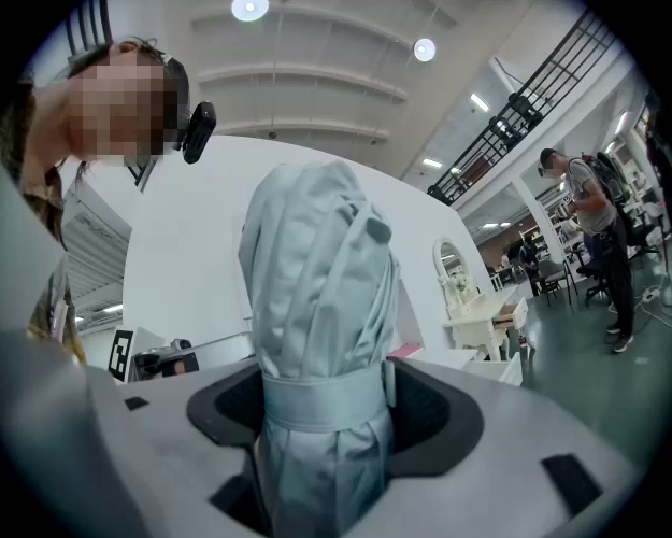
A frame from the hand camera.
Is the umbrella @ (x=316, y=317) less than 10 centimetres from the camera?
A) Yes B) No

A) Yes

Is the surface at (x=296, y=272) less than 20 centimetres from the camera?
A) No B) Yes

B) Yes

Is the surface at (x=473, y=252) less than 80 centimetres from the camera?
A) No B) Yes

A) No

